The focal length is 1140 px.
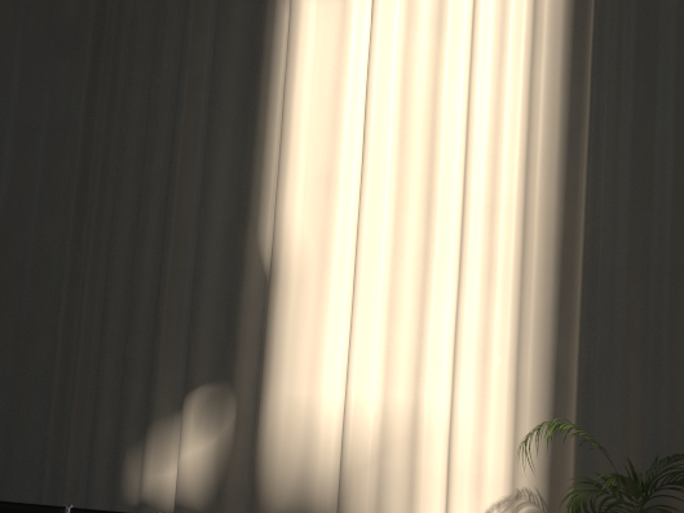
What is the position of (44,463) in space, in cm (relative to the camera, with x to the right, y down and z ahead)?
(-191, 134, 751)

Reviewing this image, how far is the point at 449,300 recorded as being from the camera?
656cm

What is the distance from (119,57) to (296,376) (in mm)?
2592

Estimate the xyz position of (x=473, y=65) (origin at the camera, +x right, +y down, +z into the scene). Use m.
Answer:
(0.77, -1.11, 6.66)

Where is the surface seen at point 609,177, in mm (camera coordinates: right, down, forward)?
(1478, -438, 6202)

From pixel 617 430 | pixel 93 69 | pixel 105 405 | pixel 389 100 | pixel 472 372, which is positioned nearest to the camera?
pixel 617 430

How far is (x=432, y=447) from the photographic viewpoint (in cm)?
639

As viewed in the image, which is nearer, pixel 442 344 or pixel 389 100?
pixel 442 344

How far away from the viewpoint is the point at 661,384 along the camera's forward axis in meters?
5.87

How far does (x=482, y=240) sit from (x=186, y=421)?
217cm

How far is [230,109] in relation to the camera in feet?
24.3

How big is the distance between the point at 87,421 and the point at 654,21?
4.32 metres

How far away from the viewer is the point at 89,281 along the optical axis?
300 inches

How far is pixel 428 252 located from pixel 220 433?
1712mm

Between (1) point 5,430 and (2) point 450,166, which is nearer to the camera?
(2) point 450,166

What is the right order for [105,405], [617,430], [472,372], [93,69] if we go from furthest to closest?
1. [93,69]
2. [105,405]
3. [472,372]
4. [617,430]

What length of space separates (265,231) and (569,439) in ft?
7.72

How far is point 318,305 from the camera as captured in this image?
6.87 m

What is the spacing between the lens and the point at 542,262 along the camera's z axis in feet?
20.6

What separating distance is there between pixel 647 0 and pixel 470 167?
4.44ft

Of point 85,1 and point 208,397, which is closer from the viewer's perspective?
point 208,397

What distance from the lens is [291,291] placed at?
6967 mm

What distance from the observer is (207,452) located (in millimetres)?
7045
